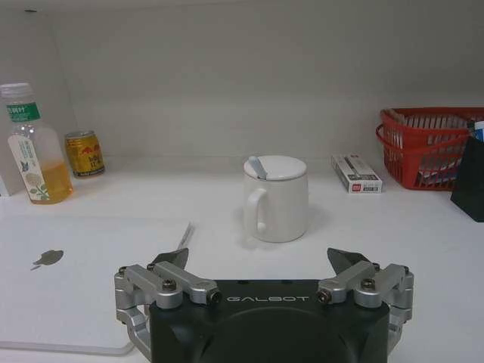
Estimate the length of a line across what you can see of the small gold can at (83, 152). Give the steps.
True size ≈ 9.7 cm
Opposite edges: (78, 131), (89, 176)
Size in the image = √((89 - 78)² + (176 - 131)²) = 46 px
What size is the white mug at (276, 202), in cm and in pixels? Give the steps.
True size ≈ 11.9 cm
Opposite edges: (276, 156), (276, 241)
Size in the image = 241 - 156 = 85 px
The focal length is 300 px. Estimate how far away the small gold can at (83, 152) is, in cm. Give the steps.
Distance = focal length · true size / size in the image = 300 · 9.7 / 46 = 63.3 cm
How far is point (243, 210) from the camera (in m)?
0.488
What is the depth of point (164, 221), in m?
0.438
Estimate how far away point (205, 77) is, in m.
0.658
